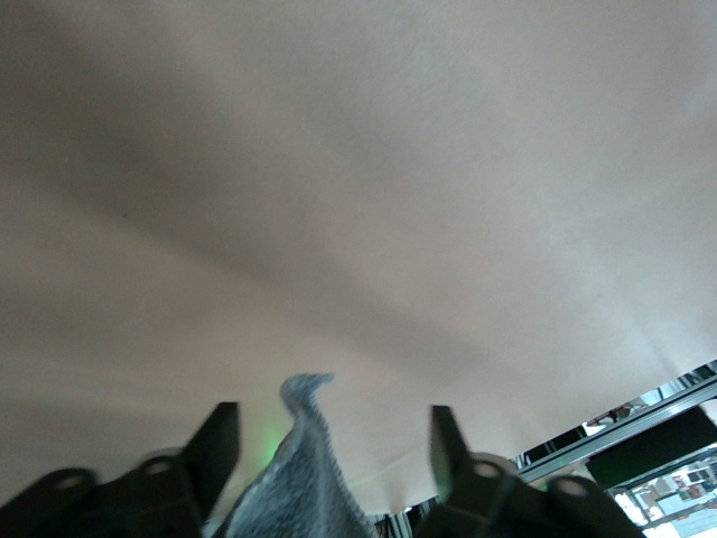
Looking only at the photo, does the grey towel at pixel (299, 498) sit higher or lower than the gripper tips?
lower
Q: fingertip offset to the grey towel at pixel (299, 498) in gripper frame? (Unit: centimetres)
1.4 cm to the left, then 2.7 cm down, then 0.5 cm forward
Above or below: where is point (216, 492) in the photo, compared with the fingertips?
below
